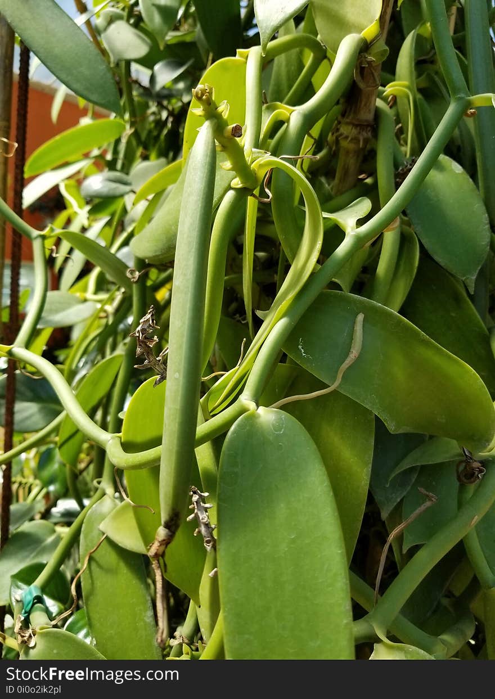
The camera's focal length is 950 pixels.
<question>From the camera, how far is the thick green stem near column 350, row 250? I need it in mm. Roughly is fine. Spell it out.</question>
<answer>Four hundred six millimetres.</answer>
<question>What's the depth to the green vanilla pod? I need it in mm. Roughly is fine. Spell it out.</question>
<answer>Three hundred forty-seven millimetres.</answer>
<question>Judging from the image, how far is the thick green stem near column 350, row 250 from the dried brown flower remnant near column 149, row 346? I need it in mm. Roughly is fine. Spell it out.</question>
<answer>Ninety-six millimetres.</answer>
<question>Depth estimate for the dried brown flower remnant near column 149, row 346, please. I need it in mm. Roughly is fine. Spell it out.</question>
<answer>Four hundred fifteen millimetres.</answer>
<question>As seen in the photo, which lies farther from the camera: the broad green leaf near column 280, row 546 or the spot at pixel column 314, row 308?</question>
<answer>The spot at pixel column 314, row 308.</answer>
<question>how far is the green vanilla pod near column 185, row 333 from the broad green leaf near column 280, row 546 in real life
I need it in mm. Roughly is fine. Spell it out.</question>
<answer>Eighty-six millimetres.</answer>
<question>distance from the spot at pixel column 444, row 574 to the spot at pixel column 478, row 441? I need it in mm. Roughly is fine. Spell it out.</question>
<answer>Eighty millimetres.</answer>
